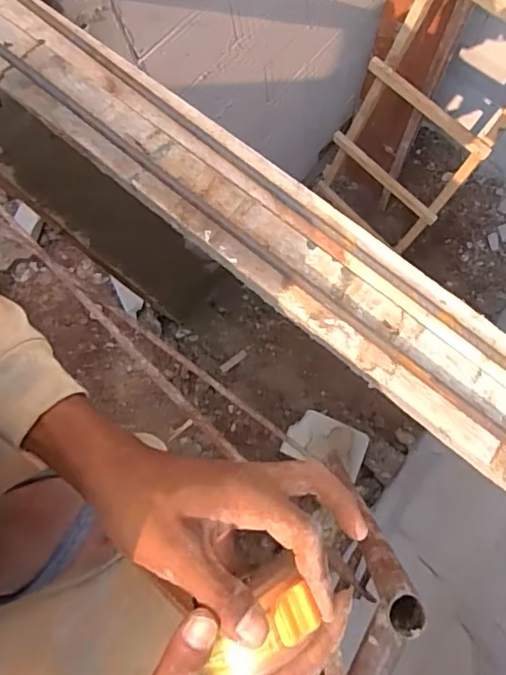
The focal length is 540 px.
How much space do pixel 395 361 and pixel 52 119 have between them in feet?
1.289

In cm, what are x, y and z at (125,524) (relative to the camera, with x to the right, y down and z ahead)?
(-6.3, 8.9, 33.0)

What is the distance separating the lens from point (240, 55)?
1344 millimetres

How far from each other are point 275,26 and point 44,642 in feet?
4.684

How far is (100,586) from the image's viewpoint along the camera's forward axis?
0.603m

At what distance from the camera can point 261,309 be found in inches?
100.12

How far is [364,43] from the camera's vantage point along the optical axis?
176.2 centimetres

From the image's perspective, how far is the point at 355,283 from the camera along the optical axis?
45.7 centimetres

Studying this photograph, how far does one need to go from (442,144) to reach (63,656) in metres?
2.462

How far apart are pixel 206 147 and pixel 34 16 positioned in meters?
0.241

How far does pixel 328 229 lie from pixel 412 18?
1.235 meters

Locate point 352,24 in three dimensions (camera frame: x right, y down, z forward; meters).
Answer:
(0.353, -1.118, 1.653)

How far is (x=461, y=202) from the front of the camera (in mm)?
2417

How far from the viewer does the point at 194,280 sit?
100.92 inches

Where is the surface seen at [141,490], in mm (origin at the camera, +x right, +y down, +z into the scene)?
(-56, 74, 334)

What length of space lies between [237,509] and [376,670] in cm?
41.3

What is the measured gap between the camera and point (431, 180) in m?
2.376

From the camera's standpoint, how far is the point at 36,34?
1.737 feet
